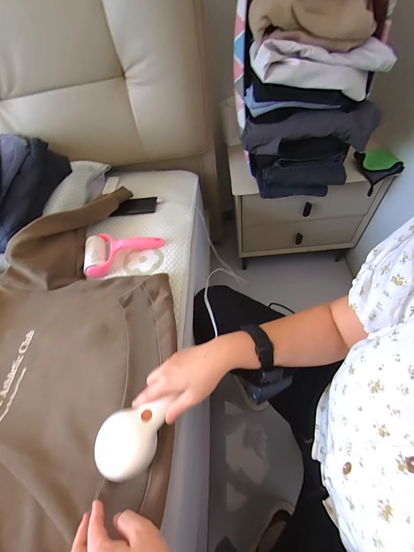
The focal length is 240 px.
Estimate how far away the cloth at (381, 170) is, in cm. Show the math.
Opposite edges: (354, 152), (370, 196)
Actual span ≈ 13.4 cm
Span in the image = √((370 − 354)² + (196 − 152)²) = 47 px
Depth = focal length × actual span ÷ span in the image = 240 × 13.4 ÷ 47 = 68.4 cm
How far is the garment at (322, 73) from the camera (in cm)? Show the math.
Opposite edges: (250, 64), (396, 61)
Actual span ≈ 29.3 cm
Span in the image = √((396 − 250)² + (64 − 61)²) = 146 px
Depth = focal length × actual span ÷ span in the image = 240 × 29.3 ÷ 146 = 48.2 cm
